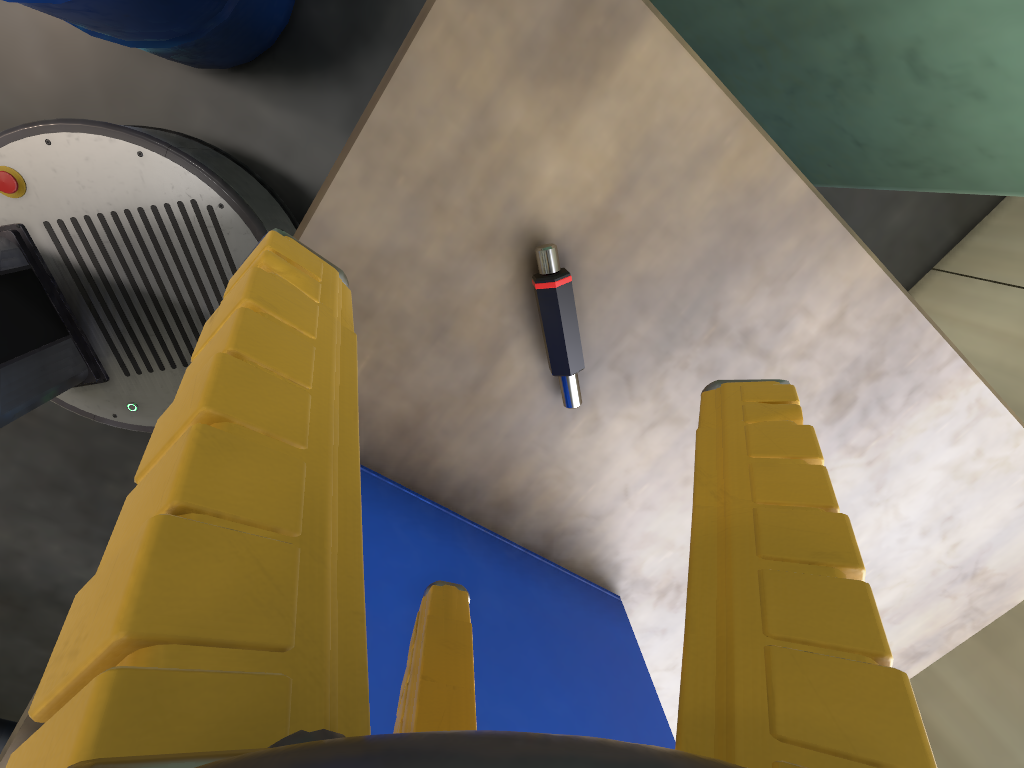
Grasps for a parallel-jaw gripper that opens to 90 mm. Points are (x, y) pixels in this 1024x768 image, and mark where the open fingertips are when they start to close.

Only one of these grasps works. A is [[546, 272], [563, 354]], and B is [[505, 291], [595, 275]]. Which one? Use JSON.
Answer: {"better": "B", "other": "too_narrow"}

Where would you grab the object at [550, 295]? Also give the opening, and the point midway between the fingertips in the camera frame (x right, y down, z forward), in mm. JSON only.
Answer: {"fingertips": [[519, 315], [590, 299]], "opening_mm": 43, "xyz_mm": [25, -44, 273]}

